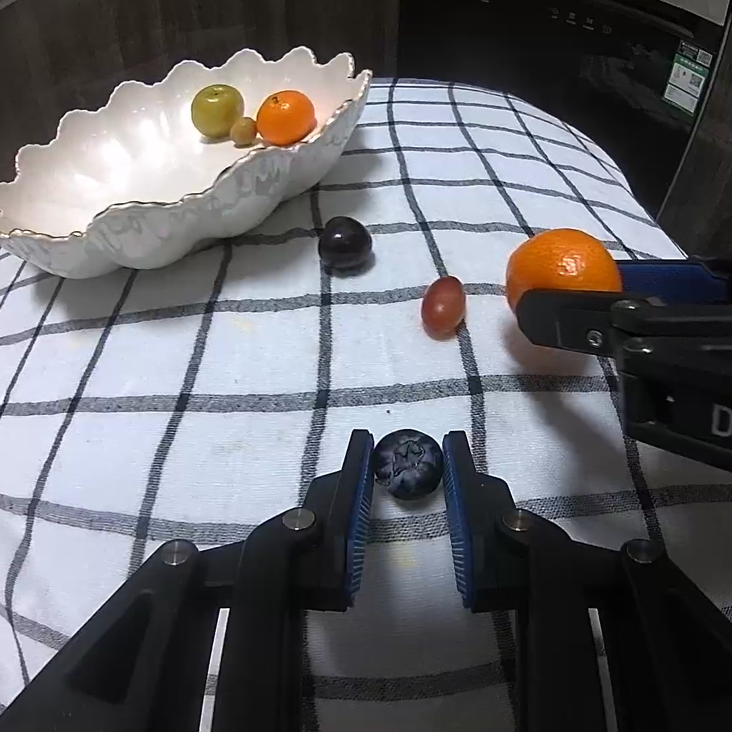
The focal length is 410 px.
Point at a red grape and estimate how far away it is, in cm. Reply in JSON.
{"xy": [443, 306], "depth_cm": 17.1}
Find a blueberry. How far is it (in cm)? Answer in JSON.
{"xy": [407, 464], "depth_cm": 11.2}
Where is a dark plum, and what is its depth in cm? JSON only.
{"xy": [344, 244], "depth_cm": 19.0}
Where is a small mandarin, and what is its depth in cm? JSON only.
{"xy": [286, 118], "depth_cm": 25.9}
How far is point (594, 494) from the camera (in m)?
0.131
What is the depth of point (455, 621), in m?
0.104
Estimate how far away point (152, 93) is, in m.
0.277
